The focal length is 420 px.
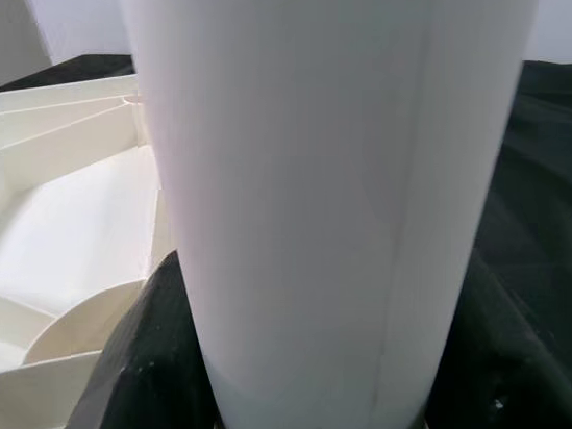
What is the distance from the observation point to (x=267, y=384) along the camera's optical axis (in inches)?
2.21

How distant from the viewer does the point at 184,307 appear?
6.2 cm

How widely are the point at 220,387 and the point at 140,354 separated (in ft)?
0.04

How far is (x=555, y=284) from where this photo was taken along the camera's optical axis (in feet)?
0.84

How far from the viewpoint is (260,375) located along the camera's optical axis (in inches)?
2.19

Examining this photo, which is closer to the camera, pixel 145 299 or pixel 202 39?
pixel 202 39

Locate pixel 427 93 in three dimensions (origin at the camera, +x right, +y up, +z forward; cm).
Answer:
(1.5, 1.3, 4.5)

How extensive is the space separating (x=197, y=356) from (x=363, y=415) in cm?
2.5

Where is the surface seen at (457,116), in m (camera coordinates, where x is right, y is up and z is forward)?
(0.019, 0.011, 0.048)

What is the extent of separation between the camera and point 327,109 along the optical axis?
0.143ft

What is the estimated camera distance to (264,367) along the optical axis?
5.5 centimetres

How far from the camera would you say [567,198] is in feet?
1.11

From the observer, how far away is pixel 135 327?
0.202 feet

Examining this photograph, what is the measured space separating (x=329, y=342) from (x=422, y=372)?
16 mm

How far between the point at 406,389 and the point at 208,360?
0.03m

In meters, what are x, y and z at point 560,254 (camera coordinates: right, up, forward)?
(0.178, -0.026, 0.279)

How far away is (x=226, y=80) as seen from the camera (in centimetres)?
4.4

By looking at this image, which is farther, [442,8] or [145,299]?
[145,299]

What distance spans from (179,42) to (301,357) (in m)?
0.04
